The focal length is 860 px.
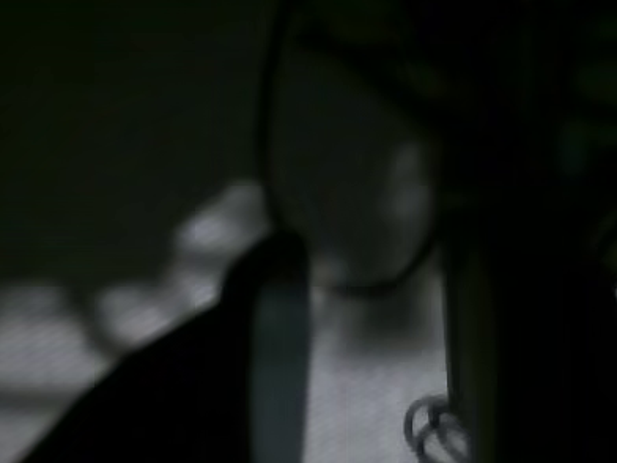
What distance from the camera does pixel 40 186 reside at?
49.1cm

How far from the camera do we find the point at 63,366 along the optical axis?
51.2 cm

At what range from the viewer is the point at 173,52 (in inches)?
18.52

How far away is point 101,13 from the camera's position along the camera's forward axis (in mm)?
469

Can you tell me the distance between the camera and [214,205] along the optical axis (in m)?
0.485

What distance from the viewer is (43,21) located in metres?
0.473

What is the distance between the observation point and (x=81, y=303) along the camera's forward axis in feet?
1.651

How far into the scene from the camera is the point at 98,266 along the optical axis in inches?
19.61
